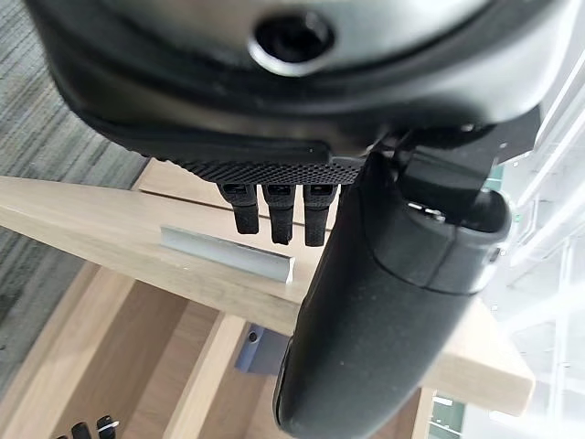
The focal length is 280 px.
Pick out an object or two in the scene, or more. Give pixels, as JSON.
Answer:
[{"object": "small silver handle", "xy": [227, 252]}]

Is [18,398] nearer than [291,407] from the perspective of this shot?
No

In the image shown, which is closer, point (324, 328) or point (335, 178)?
point (324, 328)

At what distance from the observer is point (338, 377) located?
6.7 centimetres

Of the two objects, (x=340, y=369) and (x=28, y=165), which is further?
(x=28, y=165)

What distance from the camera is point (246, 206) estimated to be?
14.1cm

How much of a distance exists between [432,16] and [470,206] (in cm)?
3.5

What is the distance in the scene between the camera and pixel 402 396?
68mm

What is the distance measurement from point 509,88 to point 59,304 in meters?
0.870

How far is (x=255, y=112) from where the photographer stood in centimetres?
5.0

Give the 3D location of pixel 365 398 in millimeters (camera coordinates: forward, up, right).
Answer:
(69, -41, 15)

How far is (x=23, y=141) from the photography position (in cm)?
53.4

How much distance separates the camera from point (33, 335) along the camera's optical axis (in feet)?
2.012

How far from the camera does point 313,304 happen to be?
0.232 ft

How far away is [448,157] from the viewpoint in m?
0.052

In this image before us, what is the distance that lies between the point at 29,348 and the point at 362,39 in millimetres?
892

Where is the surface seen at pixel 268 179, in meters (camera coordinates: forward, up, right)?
(0.100, 0.019, -0.013)
